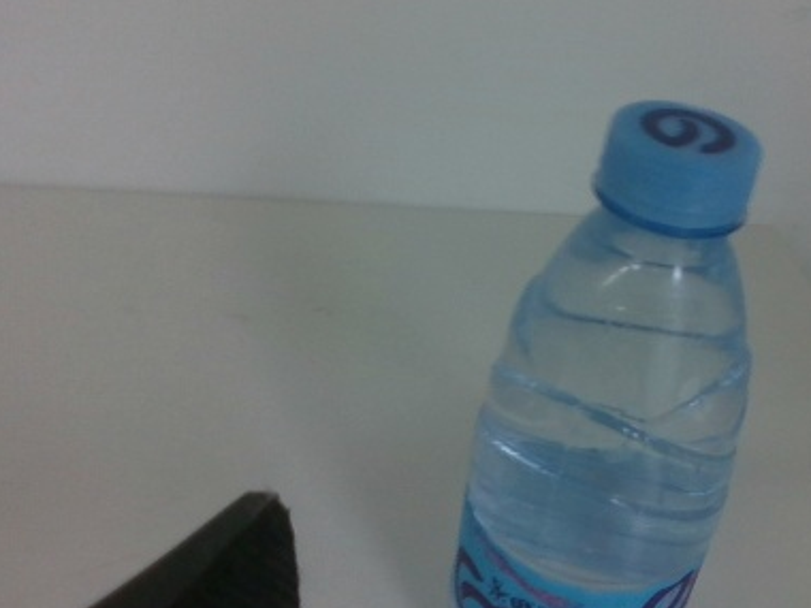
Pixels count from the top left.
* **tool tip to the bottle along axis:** 85 mm
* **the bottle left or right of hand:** Right
